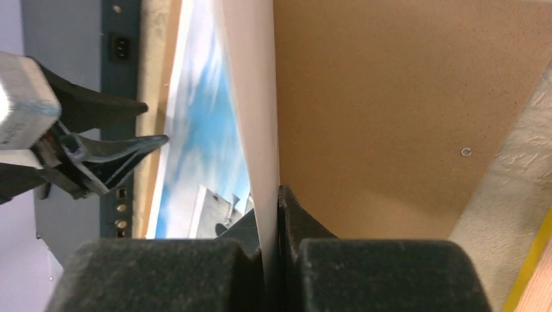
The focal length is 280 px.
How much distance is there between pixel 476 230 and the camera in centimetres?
15.6

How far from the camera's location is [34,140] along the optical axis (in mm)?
182

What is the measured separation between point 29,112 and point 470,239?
0.26 m

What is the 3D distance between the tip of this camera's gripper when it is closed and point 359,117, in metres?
0.08

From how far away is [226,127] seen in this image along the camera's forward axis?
10.21 inches

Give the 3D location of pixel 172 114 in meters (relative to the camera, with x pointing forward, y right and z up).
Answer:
(0.307, -0.119, 0.050)

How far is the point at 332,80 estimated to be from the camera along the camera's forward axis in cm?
19.4

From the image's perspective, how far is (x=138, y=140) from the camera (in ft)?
0.88

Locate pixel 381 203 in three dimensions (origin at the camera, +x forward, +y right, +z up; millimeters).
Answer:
(185, 65, -28)

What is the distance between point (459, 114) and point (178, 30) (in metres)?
0.26

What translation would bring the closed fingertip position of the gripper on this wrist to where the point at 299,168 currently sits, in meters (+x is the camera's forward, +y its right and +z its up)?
(0.068, 0.015, 0.009)

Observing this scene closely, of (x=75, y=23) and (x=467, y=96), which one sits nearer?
(x=467, y=96)

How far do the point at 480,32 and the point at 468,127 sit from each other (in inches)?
1.92

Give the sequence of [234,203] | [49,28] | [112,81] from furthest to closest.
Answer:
[49,28], [112,81], [234,203]

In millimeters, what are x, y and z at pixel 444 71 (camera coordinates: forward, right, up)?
(156, 90, 49)

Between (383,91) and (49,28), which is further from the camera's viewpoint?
(49,28)

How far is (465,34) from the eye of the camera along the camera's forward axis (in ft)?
0.49

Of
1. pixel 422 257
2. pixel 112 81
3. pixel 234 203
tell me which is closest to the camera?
pixel 422 257

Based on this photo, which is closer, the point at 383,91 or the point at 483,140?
the point at 483,140

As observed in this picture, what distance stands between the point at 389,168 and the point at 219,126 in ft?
0.52

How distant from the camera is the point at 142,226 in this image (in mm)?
377

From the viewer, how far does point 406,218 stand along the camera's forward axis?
0.18 metres

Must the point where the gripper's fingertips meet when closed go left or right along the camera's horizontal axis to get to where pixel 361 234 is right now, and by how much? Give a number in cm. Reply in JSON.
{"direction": "right", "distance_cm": 5.7}

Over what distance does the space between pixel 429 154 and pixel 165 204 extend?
0.29 meters

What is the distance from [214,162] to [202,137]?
2.9cm

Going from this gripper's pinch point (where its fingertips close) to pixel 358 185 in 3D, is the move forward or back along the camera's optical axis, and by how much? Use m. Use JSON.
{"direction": "forward", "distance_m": 0.042}

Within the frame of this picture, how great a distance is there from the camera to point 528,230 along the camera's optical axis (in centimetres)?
14.3
